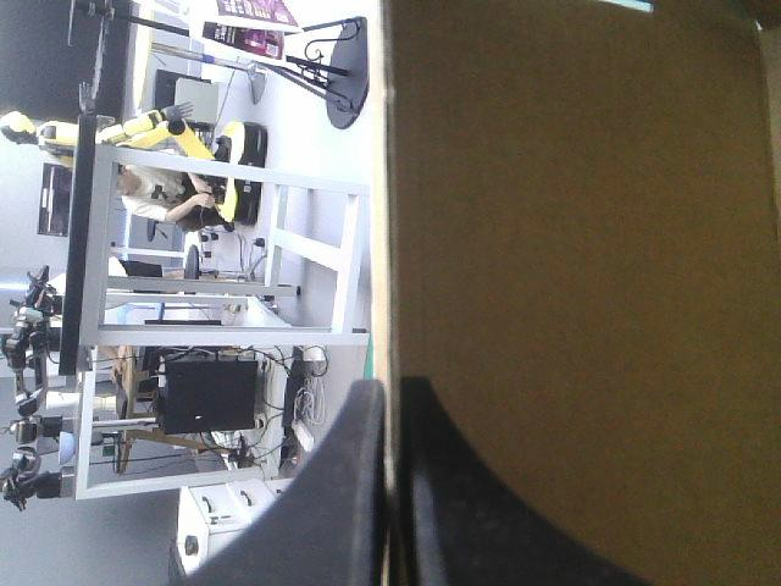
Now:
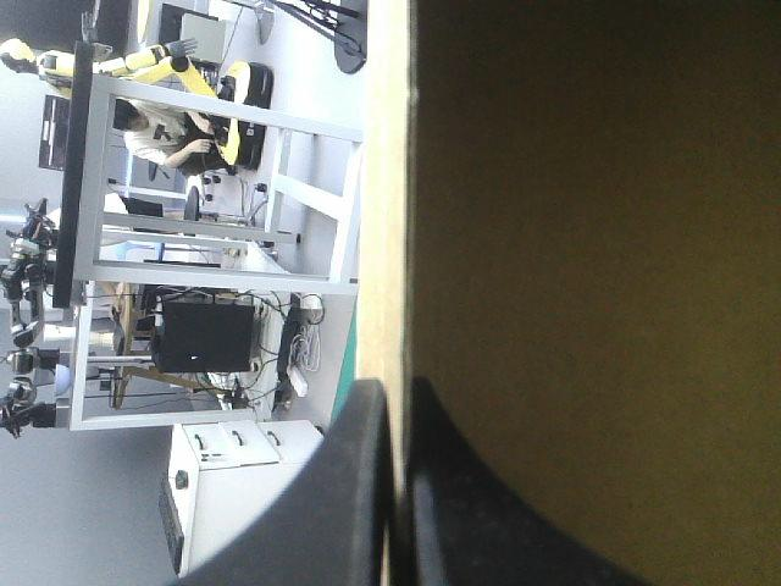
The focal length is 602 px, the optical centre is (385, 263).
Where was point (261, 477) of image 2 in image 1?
hidden
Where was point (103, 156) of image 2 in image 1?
[106, 223]
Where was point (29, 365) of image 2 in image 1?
[33, 434]
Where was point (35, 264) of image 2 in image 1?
[39, 331]
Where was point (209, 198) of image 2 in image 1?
[208, 255]
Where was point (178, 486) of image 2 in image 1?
[188, 552]
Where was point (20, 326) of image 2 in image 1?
[24, 395]
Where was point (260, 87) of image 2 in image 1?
[255, 145]
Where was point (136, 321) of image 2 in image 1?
[138, 383]
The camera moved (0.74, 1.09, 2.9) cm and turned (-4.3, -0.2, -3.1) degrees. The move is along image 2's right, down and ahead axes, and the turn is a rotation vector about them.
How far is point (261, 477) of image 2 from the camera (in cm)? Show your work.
Same point in image 1: hidden, so can't triangulate
Estimated depth ≈ 232.0 cm
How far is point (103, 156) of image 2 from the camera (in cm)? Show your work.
Same point in image 1: (106, 223)
Lens distortion: small
Without the rotation = (106, 223) rotated by (4.3, 0.2, 3.1) degrees = (110, 162)
Parallax in x = 110 - 103 = 7 px, too small to triangulate
Estimated depth ≈ 188.0 cm
